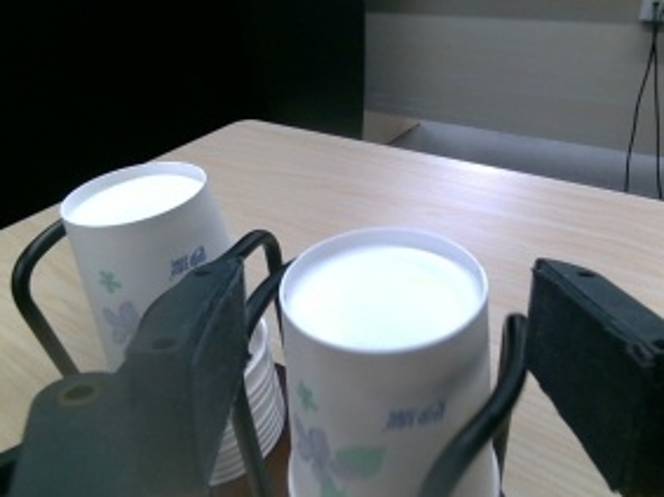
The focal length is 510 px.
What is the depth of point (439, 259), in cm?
14.1
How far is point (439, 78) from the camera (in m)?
1.655
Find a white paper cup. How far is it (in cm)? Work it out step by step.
Position in the image: (139, 216)
Opposite edges: (82, 279), (228, 235)
Size in the image = √((228 − 82)² + (279 − 235)²) = 152 px
Physical size ≈ 5.4 cm
Depth = focal length × physical size ÷ size in the image = 510 × 5.4 ÷ 152 = 18.1 cm
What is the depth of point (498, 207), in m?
0.443
